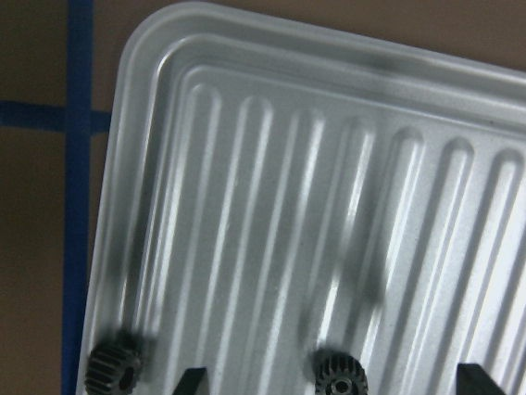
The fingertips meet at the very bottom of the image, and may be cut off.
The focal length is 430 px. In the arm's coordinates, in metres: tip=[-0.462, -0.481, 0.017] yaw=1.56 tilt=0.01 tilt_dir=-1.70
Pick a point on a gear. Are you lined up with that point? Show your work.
Gear: pixel (340, 379)
Going straight down, the gripper lands at: (326, 354)
Error right in the image ≈ 0.005 m
Error up in the image ≈ -0.008 m
Image right, in the arm's axes = (cos(yaw), sin(yaw)) = (cos(1.56), sin(1.56)) = (0.011, 1.000)
Image up, in the arm's axes = (-sin(yaw), cos(yaw)) = (-1.000, 0.011)
Move = error right * image right + error up * image up = 0.005 * (0.011, 1.000) + (-0.008) * (-1.000, 0.011) = (0.008, 0.005) m
Goal = tip + move = (-0.462, -0.481) + (0.008, 0.005) = (-0.454, -0.476) m
Distance to move = sqrt(0.008^2 + 0.005^2) = 0.009 m
Lined up (within 0.02 m)? 0.009 < 0.02, so yes
